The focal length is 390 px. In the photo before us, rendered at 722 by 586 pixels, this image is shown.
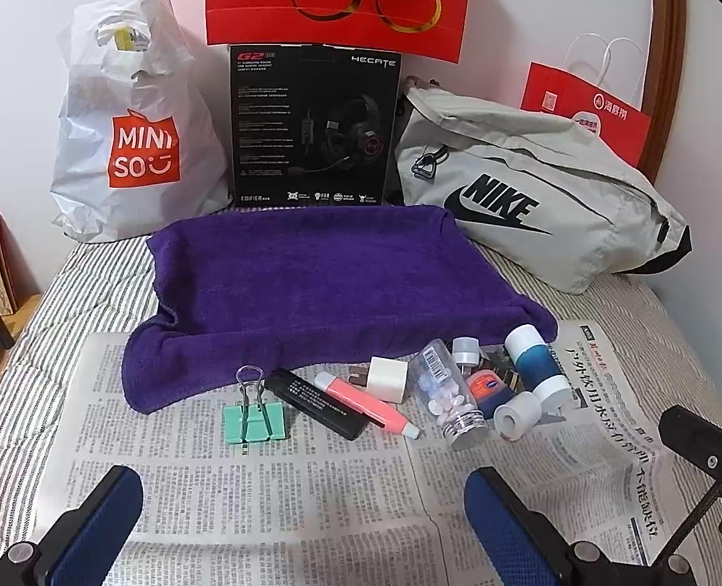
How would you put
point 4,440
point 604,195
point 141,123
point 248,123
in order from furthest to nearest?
point 248,123 > point 604,195 > point 141,123 > point 4,440

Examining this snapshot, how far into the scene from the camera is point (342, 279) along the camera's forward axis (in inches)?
15.73

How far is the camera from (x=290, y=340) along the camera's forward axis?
11.21 inches

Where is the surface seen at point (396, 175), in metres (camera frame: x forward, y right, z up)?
(0.580, 0.058, 0.183)

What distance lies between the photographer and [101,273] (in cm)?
37.8

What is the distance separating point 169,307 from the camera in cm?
29.2

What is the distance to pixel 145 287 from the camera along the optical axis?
0.365 metres

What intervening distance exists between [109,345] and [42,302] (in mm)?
150

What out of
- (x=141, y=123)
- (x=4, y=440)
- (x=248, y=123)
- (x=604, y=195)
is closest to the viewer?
(x=4, y=440)

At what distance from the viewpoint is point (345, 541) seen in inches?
7.48

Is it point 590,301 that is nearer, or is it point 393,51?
point 393,51

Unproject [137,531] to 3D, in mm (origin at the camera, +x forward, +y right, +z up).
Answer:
(173, -135, -143)

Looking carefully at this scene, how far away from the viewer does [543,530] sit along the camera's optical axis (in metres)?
0.070

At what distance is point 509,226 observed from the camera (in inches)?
18.31

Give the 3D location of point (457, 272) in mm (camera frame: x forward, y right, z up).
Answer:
(442, 113, 26)

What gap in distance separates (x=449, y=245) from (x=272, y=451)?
32.5cm

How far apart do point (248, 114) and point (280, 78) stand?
0.207 ft

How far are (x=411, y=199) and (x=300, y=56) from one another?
0.827 ft

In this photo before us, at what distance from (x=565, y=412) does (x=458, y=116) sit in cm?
36.0

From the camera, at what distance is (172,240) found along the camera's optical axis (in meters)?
0.378

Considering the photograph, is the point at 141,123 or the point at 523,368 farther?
the point at 141,123

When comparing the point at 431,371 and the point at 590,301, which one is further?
the point at 590,301

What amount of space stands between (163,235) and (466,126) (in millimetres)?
392
